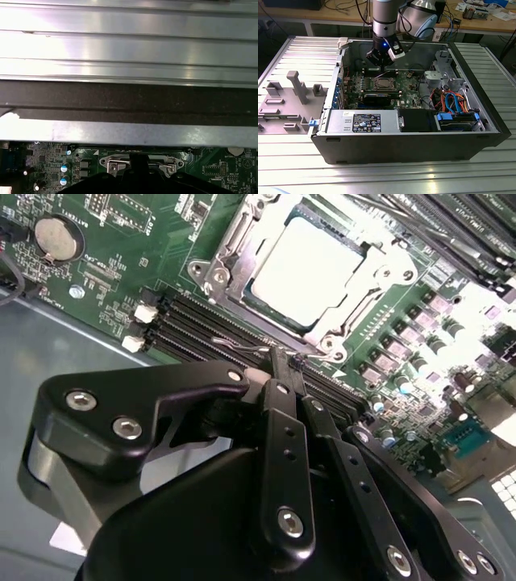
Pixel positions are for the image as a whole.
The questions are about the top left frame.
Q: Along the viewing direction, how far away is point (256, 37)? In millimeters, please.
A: approx. 224 mm
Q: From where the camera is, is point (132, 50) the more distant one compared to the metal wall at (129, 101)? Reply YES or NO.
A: YES
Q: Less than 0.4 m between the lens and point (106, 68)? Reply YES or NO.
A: YES
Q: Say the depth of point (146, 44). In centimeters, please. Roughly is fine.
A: approx. 23 cm
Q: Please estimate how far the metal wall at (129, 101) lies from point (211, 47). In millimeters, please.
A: approx. 227 mm
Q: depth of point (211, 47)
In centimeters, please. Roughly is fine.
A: approx. 23 cm
